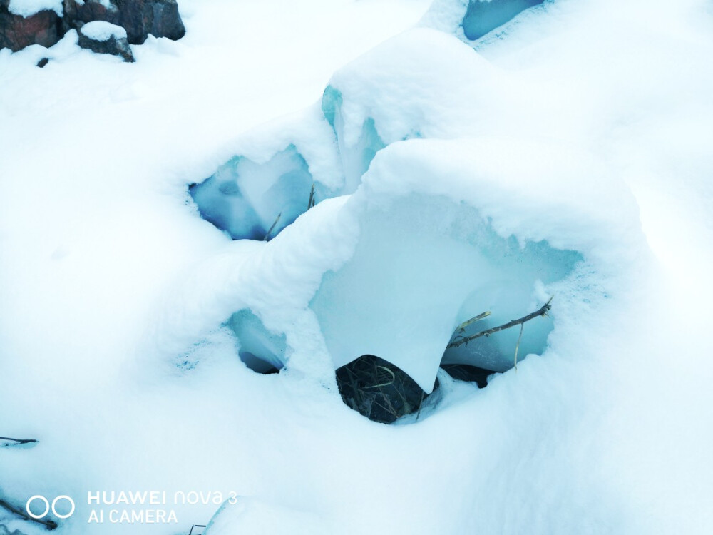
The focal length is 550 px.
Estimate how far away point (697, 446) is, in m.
0.639
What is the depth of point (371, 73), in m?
1.037
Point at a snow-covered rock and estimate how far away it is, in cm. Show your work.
Pixel: (105, 39)
Edges: (79, 28), (132, 54)
Apparent size = sqrt((132 - 79)^2 + (54 - 28)^2) = 59 px
Actual size: about 18.0 cm
Distance from the camera = focal length * actual size / apparent size = 550 * 18.0 / 59 = 167.8 cm
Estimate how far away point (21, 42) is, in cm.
164.5
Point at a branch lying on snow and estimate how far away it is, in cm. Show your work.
Pixel: (501, 327)
Edges: (447, 347), (551, 307)
Apparent size = sqrt((551 - 447)^2 + (347 - 307)^2) = 111 px
Actual size: about 15.8 cm
Distance from the camera = focal length * actual size / apparent size = 550 * 15.8 / 111 = 78.3 cm
